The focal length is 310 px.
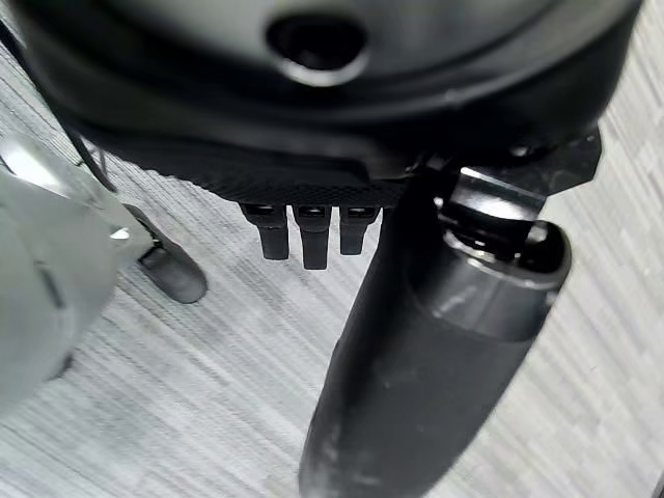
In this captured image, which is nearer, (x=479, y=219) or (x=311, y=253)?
(x=479, y=219)

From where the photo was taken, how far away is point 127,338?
1.699ft

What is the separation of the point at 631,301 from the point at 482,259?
1.393m

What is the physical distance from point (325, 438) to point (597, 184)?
1.169 metres

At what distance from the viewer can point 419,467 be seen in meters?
0.069

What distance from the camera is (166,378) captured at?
544 millimetres

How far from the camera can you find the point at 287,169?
66 millimetres

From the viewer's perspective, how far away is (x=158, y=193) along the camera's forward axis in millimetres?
512

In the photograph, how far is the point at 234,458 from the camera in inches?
23.59

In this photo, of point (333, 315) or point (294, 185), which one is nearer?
point (294, 185)

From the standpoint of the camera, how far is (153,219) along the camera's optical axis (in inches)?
20.23

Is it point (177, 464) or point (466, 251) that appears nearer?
point (466, 251)

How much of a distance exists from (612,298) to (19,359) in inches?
52.90

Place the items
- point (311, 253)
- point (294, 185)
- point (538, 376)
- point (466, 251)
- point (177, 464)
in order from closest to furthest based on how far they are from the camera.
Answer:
1. point (466, 251)
2. point (294, 185)
3. point (311, 253)
4. point (177, 464)
5. point (538, 376)

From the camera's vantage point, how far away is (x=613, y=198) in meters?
0.974

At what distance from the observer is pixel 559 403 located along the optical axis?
96.7 cm

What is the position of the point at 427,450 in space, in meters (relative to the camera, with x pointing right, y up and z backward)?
(0.017, -0.040, -0.067)

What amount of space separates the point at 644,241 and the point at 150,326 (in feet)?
4.773

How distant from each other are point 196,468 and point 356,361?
0.678 metres

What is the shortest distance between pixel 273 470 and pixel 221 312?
1.112 feet

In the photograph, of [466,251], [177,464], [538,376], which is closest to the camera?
[466,251]

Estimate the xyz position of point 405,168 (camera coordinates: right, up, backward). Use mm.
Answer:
(12, 19, -64)

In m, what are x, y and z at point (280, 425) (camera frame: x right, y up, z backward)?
(-0.130, -0.326, -0.626)
